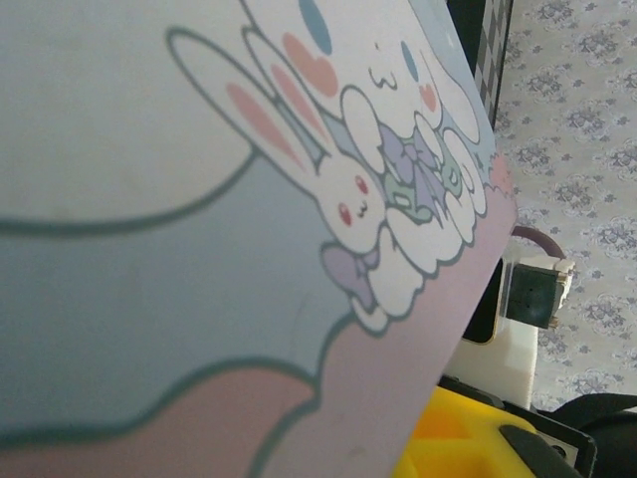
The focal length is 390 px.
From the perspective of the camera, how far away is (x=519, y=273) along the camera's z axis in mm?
157

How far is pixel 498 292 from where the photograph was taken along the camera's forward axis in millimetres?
154

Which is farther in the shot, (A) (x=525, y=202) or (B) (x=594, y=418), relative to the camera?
(A) (x=525, y=202)

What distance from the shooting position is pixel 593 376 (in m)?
0.582

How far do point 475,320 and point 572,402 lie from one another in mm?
106

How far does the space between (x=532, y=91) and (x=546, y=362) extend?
1.437 feet

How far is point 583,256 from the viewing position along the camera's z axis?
23.33 inches

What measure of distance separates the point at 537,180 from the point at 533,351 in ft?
1.797

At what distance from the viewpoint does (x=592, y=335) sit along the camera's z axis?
58.4 cm

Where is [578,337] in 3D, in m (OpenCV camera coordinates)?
(0.391, 0.149, 0.592)

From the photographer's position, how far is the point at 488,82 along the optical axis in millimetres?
481

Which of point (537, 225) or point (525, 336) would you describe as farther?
point (537, 225)

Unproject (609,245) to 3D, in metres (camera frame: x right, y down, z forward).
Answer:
(0.428, 0.009, 0.577)

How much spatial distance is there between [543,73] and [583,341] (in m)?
0.427

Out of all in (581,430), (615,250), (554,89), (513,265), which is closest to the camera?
(513,265)

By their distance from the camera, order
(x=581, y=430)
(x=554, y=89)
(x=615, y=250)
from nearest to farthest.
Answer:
(x=581, y=430) → (x=615, y=250) → (x=554, y=89)

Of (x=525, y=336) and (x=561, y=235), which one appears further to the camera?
(x=561, y=235)

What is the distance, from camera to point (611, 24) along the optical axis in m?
0.583

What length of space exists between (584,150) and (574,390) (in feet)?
1.211

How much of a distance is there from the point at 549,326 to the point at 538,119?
1.919 ft

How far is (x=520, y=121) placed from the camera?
0.641 meters

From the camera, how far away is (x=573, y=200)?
1.973 feet

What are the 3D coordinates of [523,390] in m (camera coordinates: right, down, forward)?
(0.084, 0.064, 0.163)
